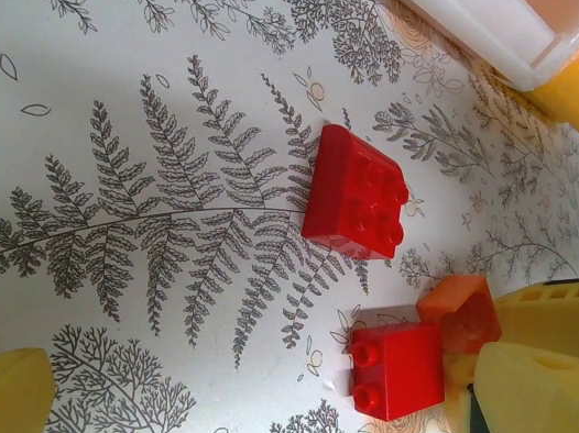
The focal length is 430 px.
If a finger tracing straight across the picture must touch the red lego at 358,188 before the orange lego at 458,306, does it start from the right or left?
left
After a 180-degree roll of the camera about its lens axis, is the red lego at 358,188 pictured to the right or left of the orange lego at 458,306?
right
